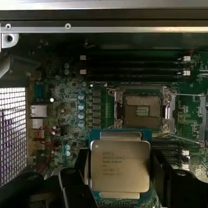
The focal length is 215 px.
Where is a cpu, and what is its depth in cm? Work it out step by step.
Position in the image: (120, 165)
Endpoints: (120, 131), (120, 199)
Size in the image = 199 - 131 = 68 px
Real size ≈ 4.4 cm
Distance = focal length · real size / size in the image = 215 · 4.4 / 68 = 13.9 cm
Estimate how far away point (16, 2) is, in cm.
33.1
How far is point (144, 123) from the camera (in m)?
0.33
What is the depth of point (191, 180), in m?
0.10
